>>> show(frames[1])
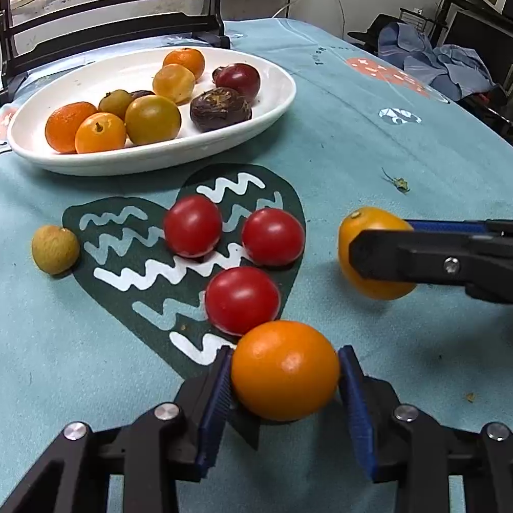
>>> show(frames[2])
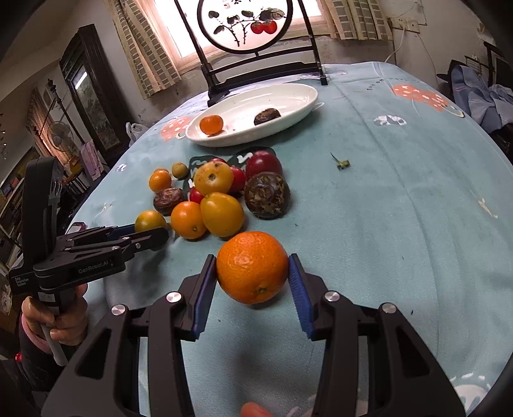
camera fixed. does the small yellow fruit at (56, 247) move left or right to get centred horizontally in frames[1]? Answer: right
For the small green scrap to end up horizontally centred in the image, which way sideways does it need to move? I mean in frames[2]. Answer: left
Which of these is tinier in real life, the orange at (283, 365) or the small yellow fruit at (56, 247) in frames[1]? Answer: the small yellow fruit
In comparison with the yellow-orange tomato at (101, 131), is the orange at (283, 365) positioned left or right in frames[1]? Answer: right
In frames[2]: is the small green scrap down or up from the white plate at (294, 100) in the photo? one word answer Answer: down
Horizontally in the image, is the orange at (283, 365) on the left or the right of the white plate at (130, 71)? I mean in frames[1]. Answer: right
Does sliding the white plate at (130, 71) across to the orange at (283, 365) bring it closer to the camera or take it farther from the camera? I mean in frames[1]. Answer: closer
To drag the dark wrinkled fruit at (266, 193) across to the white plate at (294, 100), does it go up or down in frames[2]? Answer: up
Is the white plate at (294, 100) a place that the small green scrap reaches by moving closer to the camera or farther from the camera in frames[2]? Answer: farther
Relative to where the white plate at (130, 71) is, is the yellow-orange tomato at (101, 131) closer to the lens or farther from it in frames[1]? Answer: closer
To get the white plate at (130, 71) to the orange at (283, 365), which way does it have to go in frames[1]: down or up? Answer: down
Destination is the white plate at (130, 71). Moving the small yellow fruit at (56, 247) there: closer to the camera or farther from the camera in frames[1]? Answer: farther
